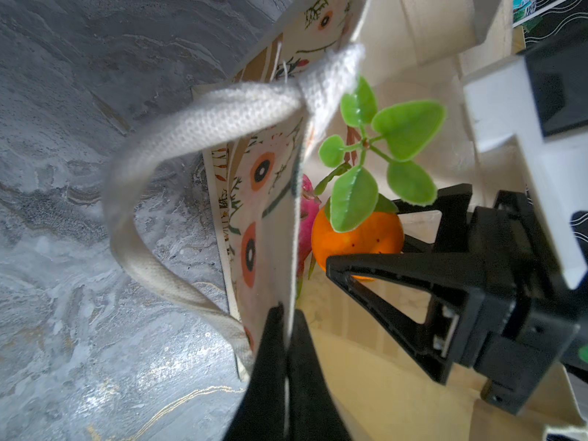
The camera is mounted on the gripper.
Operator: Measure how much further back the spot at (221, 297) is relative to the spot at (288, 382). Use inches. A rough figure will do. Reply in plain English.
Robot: Relative to the spot at (288, 382), the spot at (221, 297) is further back by 10 inches.
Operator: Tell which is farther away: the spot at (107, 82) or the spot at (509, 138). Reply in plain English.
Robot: Of the spot at (107, 82) and the spot at (509, 138), the one with the larger depth is the spot at (107, 82).
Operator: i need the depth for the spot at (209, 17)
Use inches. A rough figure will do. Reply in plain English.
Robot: The camera depth at the spot at (209, 17) is 14 inches.
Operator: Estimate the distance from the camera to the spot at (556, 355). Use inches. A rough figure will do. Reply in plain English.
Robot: The range from the camera to the spot at (556, 355) is 4 inches.
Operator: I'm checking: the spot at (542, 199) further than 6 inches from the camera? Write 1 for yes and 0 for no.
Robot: 0
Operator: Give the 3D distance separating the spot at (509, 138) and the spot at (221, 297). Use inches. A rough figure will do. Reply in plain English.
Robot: From the spot at (509, 138) to the spot at (221, 297) it is 12 inches.
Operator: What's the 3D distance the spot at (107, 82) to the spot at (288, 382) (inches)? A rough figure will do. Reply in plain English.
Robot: Straight-line distance, the spot at (107, 82) to the spot at (288, 382): 14 inches.
